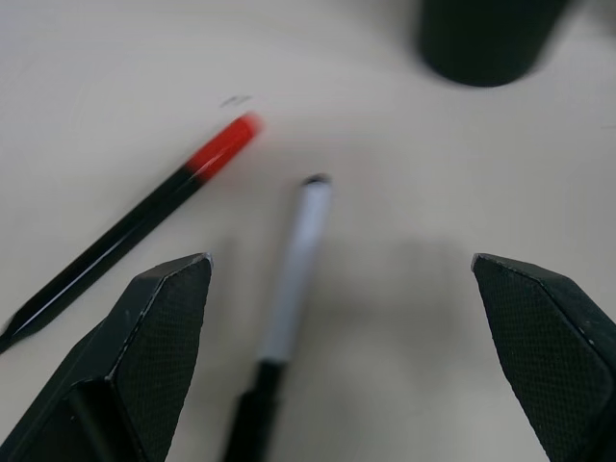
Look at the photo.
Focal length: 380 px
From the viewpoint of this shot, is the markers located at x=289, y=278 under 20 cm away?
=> yes
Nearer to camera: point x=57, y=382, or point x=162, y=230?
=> point x=57, y=382
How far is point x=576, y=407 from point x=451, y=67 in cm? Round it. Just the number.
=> 15
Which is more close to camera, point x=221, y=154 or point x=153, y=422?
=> point x=153, y=422
